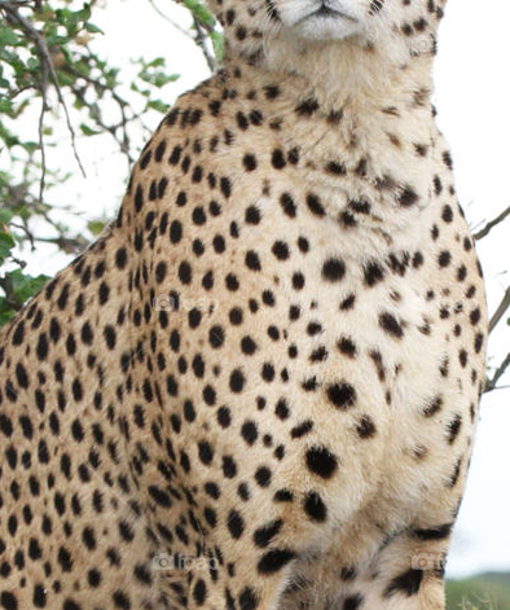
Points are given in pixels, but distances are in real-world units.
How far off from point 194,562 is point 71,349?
0.64m

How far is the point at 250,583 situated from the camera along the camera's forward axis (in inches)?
131

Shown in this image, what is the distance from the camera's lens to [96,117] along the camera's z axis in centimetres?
570

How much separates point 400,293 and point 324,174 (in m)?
0.27

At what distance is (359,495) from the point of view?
336 centimetres

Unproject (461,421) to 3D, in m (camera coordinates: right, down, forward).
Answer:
(0.39, 0.22, 3.50)

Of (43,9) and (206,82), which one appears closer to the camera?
(206,82)

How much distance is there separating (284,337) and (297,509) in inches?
12.5

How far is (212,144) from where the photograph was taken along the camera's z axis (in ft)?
11.7

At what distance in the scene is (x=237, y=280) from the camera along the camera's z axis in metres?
3.42

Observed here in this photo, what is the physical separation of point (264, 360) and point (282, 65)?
1.84 ft

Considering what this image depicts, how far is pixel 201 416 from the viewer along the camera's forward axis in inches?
133

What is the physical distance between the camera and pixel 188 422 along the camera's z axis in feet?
11.1

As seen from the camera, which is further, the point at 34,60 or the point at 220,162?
the point at 34,60

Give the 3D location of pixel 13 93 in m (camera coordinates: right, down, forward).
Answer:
(-0.67, -0.58, 5.02)

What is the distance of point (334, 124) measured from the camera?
11.5 ft

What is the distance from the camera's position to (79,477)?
3698mm

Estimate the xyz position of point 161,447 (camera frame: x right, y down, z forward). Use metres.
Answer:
(-0.18, 0.27, 3.50)

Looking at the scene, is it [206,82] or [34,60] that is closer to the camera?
[206,82]

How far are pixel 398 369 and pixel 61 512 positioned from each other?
2.58 feet

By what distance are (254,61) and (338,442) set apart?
2.48ft
